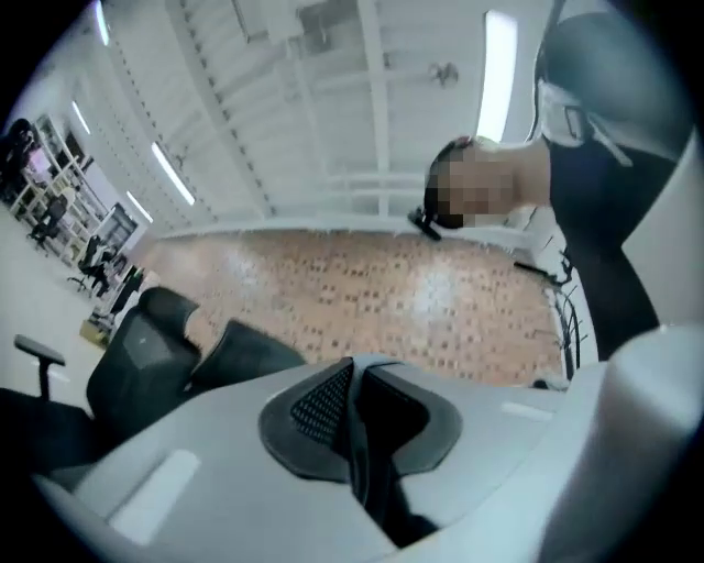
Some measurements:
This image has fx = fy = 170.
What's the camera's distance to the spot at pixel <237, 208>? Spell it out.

Two hundred two centimetres.

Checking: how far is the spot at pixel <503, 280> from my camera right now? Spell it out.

One hundred eight centimetres.

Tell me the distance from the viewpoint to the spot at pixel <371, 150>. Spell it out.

One hundred twenty-five centimetres.

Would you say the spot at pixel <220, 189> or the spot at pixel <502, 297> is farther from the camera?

The spot at pixel <220, 189>.

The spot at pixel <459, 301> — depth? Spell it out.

One hundred seven centimetres.

